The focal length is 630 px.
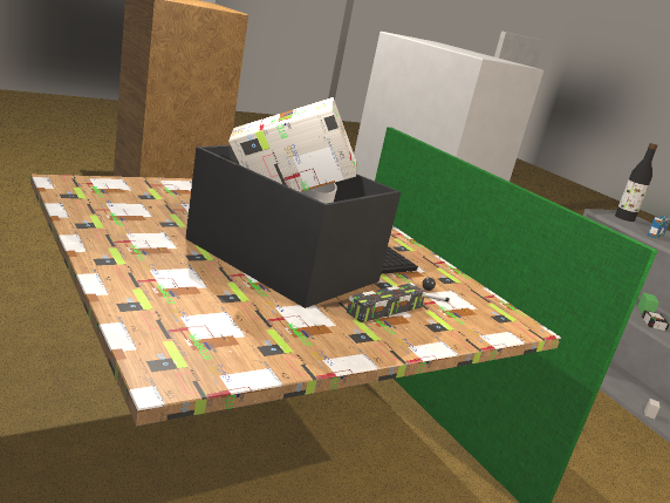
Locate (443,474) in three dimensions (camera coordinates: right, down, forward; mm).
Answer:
(311, 639, 1809)

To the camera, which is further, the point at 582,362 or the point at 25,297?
the point at 25,297

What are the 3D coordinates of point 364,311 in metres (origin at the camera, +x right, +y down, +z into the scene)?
(0.059, 0.118, 1.252)

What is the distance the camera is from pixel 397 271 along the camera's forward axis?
1.54 m

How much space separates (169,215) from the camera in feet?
5.22

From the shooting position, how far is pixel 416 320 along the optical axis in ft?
4.32

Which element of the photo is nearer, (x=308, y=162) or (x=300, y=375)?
(x=300, y=375)

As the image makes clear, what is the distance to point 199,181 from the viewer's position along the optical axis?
55.35 inches

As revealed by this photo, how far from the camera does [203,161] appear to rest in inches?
54.60

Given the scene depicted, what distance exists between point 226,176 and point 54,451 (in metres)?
0.86

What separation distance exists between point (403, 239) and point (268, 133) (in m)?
0.62

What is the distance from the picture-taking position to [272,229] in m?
1.29

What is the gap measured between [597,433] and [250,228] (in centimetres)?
152.4

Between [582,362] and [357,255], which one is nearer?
[357,255]

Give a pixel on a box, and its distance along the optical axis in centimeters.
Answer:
(298,147), 130.2 centimeters

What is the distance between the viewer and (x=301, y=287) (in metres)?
1.27

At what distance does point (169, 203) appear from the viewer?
1.67 metres

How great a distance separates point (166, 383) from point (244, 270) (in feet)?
1.46
